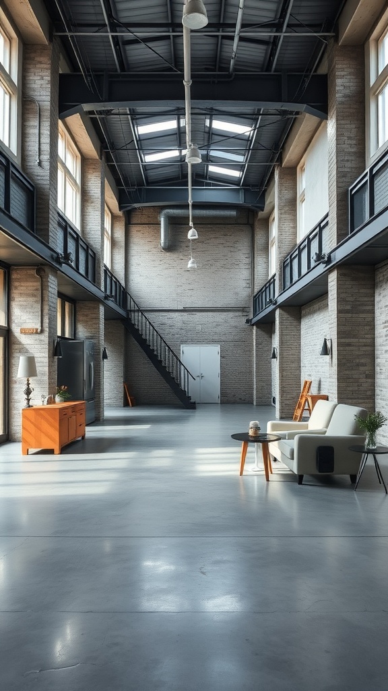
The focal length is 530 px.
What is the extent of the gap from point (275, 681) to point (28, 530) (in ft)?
9.97

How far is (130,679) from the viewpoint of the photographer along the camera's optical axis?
2555 millimetres

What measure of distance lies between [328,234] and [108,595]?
8.83m

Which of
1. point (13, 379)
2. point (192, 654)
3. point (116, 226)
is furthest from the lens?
point (116, 226)

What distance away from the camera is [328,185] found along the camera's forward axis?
1116 centimetres

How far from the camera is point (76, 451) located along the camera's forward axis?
31.7 ft

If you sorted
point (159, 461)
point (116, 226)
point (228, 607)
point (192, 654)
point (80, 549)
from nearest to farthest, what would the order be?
point (192, 654), point (228, 607), point (80, 549), point (159, 461), point (116, 226)

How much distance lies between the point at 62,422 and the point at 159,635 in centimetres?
683

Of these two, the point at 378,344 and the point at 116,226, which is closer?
the point at 378,344

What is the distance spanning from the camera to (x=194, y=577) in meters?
3.76

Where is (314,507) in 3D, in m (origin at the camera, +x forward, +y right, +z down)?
(5.66, 1.29, 1.73)

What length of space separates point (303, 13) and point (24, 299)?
7523 millimetres

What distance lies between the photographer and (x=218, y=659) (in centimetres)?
272

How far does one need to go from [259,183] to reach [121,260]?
6327mm

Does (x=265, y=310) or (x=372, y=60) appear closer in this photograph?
(x=372, y=60)

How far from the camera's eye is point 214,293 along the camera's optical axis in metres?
22.2

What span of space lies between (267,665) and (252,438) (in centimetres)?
470

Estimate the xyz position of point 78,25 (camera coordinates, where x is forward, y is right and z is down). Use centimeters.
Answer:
(1031, -226, -624)

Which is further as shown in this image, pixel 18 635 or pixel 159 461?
pixel 159 461

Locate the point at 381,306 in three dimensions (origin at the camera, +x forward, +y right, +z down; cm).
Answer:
(948, 337, -71)

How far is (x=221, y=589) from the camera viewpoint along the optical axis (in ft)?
11.7

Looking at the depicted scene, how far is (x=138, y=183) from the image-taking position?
64.6ft

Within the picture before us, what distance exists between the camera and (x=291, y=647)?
9.29 ft
